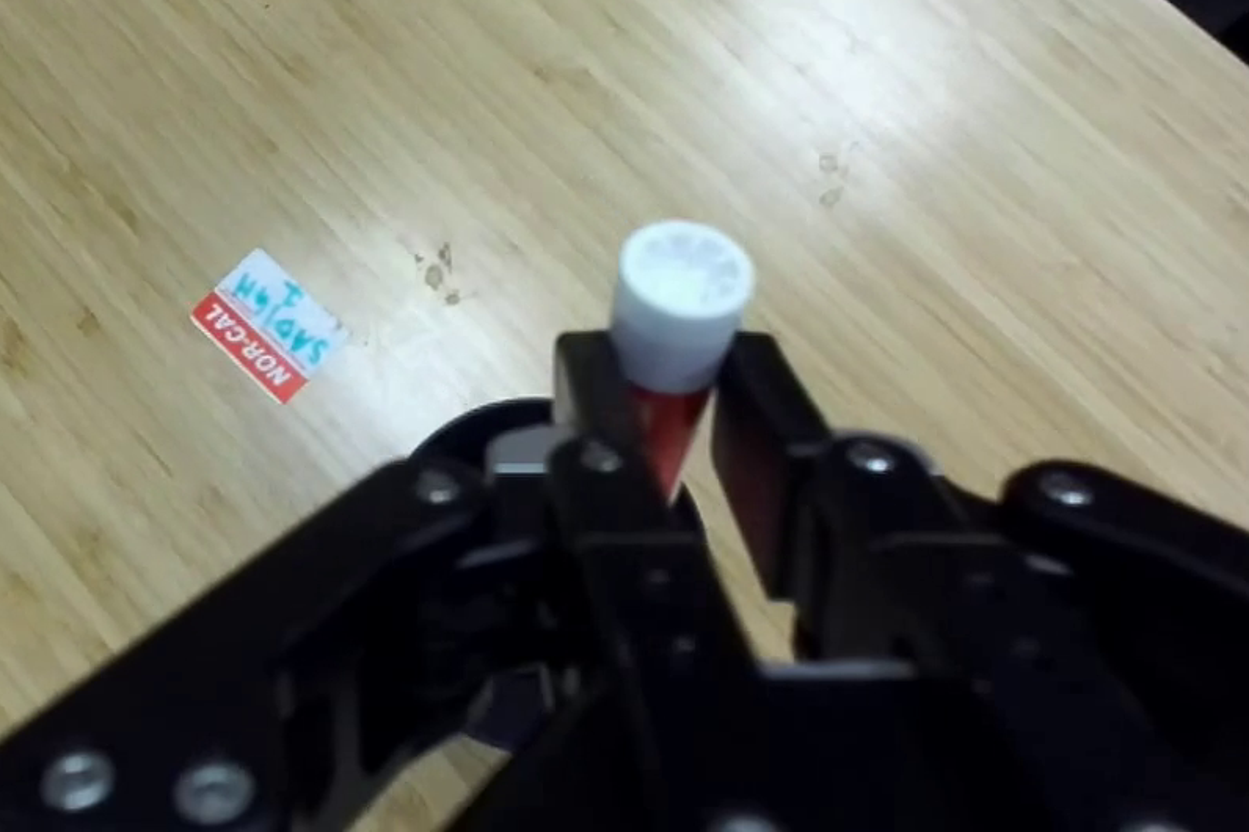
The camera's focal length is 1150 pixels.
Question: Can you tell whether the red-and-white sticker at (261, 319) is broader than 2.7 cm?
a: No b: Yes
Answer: b

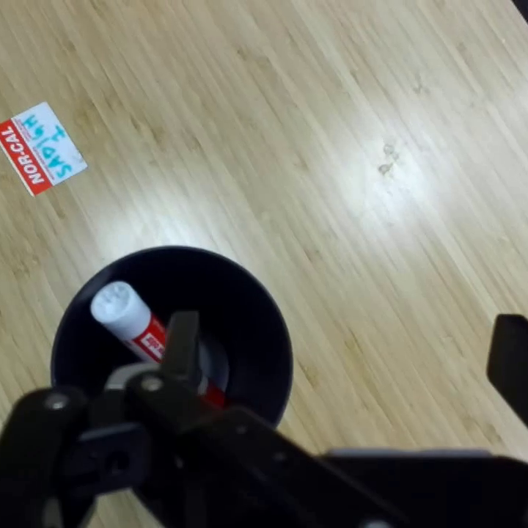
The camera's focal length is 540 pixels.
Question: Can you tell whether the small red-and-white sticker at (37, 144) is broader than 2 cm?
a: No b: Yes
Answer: b

